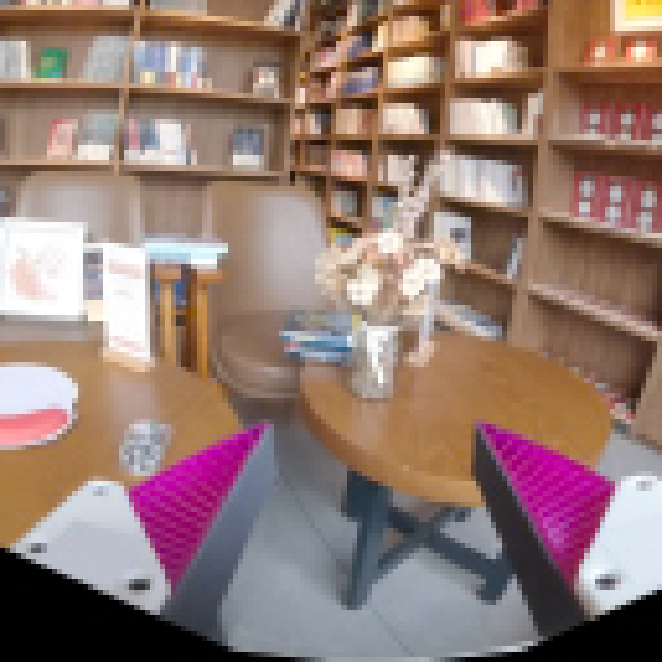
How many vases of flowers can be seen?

One

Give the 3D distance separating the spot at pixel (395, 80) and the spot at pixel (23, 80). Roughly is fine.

Around 2580 millimeters, point to point.

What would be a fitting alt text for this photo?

A gripper with bright magenta pads reaches towards round wooden tables, one holding a vase of dried flowers, in a room lined with bookshelves.

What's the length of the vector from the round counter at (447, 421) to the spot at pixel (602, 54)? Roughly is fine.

It's about 2158 millimeters.

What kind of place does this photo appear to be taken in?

It looks like a bookshop or library seating area, with wooden shelves of books along the walls.

